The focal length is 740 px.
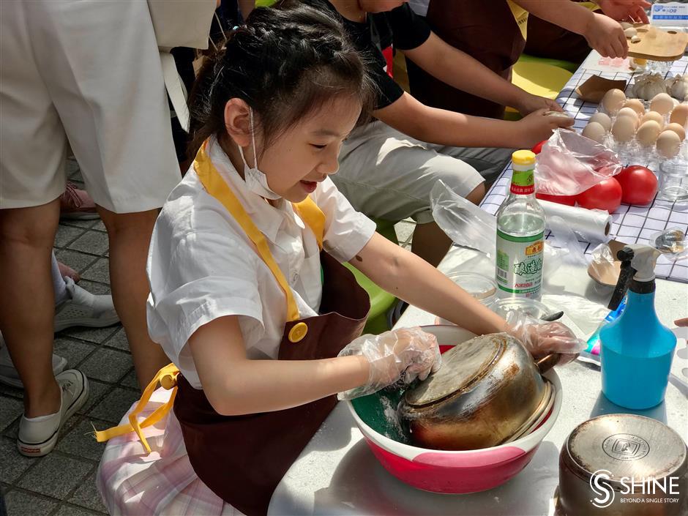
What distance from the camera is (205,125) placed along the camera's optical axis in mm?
1317

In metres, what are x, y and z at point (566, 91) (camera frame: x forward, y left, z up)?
(2.41, -0.73, 0.54)

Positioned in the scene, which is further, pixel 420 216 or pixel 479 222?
pixel 420 216

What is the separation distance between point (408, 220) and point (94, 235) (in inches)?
56.2

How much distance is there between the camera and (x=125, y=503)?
1.22m

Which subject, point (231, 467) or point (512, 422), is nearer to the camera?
point (512, 422)

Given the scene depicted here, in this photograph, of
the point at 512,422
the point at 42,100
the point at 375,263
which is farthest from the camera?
the point at 42,100

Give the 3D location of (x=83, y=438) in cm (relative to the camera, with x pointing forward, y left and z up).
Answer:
(230, 81, -56)

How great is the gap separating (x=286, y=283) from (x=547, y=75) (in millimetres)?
2295

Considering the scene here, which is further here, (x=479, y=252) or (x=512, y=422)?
(x=479, y=252)

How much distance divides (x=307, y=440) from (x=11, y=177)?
4.17 ft

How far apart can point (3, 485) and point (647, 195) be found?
194 centimetres

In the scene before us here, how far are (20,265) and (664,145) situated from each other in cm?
179

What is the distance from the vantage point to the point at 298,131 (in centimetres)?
117

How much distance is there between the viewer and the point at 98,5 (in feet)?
5.90

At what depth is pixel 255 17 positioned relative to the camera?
1.26 meters

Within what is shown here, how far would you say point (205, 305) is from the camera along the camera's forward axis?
3.52 feet

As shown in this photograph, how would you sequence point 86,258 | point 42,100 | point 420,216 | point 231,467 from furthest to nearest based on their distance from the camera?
point 86,258 → point 420,216 → point 42,100 → point 231,467

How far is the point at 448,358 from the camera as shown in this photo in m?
1.09

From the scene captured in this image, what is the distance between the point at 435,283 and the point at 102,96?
3.41ft

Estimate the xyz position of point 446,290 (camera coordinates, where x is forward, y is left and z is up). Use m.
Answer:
(1.36, -0.19, -0.06)

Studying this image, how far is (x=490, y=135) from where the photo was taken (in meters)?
2.25

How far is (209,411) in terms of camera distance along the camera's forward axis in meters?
1.18
